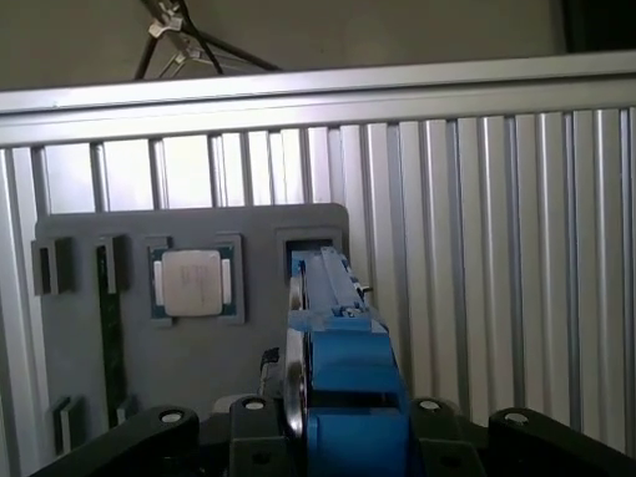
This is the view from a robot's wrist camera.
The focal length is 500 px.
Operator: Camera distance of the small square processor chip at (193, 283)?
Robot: 31.4 centimeters.
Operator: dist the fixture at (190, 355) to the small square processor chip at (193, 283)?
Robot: 5.1 centimeters.
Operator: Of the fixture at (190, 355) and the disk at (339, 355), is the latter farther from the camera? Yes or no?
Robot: No.
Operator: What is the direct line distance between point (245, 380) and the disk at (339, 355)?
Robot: 22.6 centimeters.
